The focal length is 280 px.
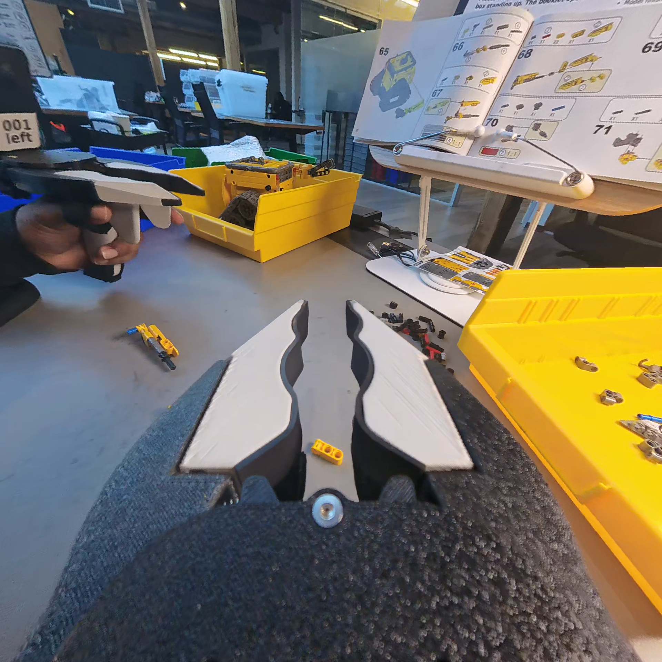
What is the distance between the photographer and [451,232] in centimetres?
283.5

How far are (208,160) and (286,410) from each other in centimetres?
76.5

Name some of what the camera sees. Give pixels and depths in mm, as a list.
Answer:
- yellow brick (327, 457): 194 mm
- bin (537, 322): 262 mm
- small assembly (154, 339): 264 mm

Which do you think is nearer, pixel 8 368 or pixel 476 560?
pixel 476 560

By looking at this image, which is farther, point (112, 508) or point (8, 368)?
point (8, 368)

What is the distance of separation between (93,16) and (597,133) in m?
7.84

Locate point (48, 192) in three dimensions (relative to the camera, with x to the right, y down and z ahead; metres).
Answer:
(-0.237, -0.116, 0.233)

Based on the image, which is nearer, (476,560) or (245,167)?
(476,560)

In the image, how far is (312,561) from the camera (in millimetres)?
45

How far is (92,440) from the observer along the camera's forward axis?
19.7cm

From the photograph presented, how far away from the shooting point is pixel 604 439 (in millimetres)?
221

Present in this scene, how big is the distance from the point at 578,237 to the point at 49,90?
11.556 feet

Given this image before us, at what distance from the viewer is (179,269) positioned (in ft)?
1.34

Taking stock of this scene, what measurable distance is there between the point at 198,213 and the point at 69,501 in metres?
0.41

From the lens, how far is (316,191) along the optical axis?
459mm

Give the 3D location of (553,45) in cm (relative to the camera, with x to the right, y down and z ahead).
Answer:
(20.8, -26.6, 25.9)

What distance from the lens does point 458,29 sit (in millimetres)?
300

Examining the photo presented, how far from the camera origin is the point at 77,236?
0.957 feet
